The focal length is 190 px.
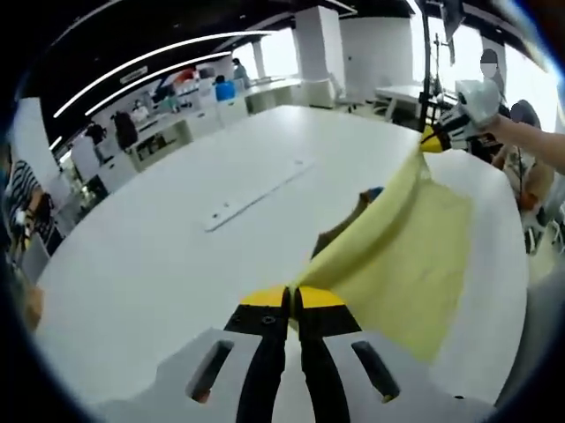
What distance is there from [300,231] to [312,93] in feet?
10.579

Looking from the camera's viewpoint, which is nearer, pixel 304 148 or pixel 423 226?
pixel 423 226

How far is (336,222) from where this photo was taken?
284 mm

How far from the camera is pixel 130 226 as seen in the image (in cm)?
34.1

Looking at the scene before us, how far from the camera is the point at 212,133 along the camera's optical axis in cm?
75.8

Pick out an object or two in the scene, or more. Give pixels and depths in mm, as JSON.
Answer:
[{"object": "pale yellow garment", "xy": [410, 256], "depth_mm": 201}, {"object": "white table", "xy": [159, 256], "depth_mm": 269}, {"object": "long flush strip", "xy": [259, 192], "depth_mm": 366}]

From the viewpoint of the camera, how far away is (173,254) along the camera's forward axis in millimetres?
270

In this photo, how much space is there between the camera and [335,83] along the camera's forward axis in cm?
281.7

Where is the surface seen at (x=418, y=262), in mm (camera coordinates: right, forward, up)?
(164, 193, -70)

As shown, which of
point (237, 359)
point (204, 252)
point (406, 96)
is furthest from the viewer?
point (406, 96)

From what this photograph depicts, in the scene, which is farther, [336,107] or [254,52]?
[254,52]

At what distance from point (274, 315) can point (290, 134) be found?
58.8 cm

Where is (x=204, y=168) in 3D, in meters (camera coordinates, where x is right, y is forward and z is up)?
(-0.246, 0.487, 0.111)

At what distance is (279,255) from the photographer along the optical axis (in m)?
0.253

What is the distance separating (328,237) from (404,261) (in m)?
0.112

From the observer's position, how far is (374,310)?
168 millimetres

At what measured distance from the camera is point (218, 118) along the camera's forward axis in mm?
1911

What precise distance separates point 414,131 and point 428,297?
0.632 metres
